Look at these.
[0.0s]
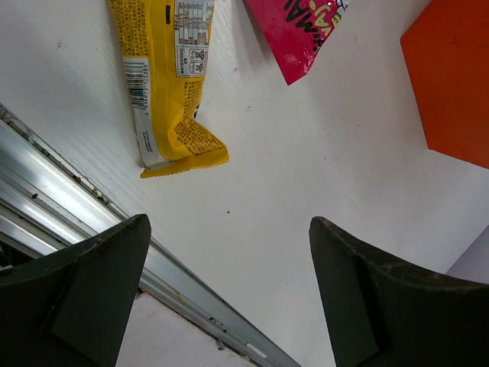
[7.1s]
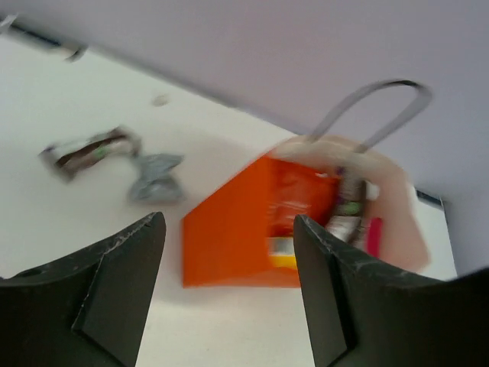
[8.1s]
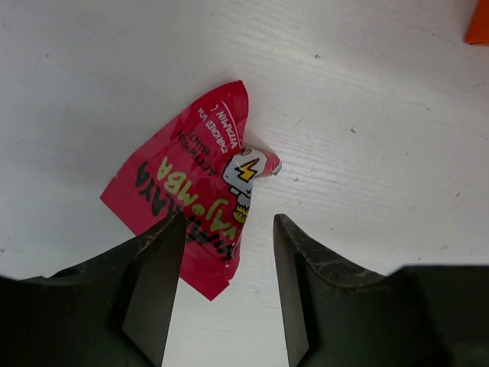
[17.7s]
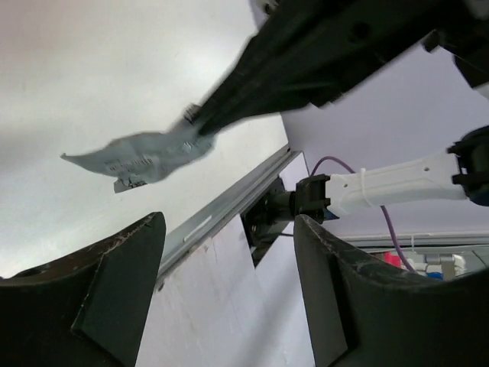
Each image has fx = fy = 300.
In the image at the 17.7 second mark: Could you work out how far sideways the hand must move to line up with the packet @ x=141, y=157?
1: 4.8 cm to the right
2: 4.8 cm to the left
2
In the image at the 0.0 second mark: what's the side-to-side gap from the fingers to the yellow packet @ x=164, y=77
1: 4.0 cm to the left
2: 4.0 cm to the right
1
